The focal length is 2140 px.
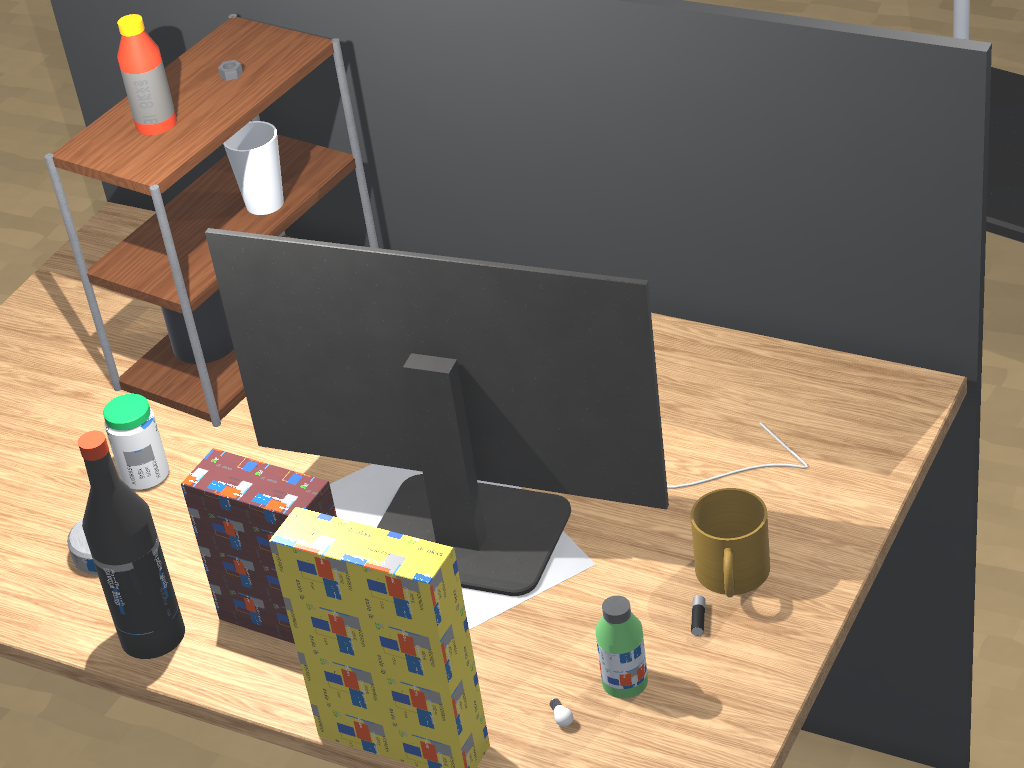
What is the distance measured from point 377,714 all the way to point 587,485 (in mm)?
367

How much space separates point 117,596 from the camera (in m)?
2.39

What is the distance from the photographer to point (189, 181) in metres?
3.12

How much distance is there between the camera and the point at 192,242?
9.046 ft

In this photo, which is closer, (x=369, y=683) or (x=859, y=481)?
(x=369, y=683)

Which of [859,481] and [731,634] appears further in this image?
[859,481]

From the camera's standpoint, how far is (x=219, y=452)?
238.9 centimetres

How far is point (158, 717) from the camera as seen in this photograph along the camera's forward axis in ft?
11.28

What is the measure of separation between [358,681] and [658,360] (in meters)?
0.73

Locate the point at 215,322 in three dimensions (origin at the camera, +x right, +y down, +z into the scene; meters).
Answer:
(-0.391, -0.081, 2.820)

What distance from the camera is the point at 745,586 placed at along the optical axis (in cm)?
241.9

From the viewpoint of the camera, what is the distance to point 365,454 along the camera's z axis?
251.5 centimetres

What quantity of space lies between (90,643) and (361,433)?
1.306ft

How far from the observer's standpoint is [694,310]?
111.30 inches

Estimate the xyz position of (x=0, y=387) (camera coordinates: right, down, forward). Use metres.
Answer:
(-0.691, 0.005, 2.885)

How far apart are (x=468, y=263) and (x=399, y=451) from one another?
1.035 ft

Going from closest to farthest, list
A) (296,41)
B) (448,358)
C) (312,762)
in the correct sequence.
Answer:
(448,358) < (296,41) < (312,762)
